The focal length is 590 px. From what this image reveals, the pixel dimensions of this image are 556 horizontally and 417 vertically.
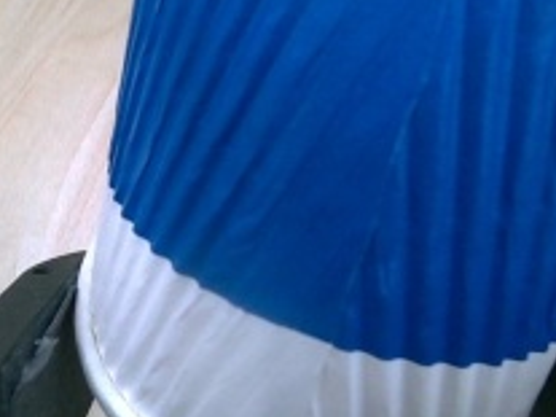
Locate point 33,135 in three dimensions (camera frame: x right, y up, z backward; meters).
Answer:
(-0.088, 0.026, -0.206)

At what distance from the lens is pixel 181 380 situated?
63 millimetres

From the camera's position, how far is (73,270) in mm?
88

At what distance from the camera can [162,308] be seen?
6.1cm

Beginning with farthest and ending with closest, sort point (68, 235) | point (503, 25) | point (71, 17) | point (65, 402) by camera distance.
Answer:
point (71, 17) > point (68, 235) > point (65, 402) > point (503, 25)

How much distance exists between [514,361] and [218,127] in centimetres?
3.9

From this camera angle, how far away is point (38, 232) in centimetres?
19.2

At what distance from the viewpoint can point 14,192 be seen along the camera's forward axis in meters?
0.196

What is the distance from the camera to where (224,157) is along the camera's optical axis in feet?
0.174

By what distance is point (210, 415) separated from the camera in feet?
0.203

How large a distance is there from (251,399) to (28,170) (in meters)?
0.167

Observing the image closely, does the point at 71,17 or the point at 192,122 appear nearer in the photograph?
the point at 192,122

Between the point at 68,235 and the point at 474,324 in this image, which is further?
the point at 68,235

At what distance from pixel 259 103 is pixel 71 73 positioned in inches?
7.43

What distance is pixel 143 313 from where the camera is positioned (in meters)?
0.063

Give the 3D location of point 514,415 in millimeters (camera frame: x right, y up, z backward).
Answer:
(27, -24, -67)

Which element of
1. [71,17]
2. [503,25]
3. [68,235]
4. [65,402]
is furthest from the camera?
[71,17]

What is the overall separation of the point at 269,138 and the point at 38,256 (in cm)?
16.0

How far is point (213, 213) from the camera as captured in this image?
55 millimetres

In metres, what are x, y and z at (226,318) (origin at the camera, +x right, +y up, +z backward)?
(-0.005, -0.011, -0.058)

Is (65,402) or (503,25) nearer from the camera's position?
(503,25)

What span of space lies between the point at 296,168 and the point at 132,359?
0.105 ft
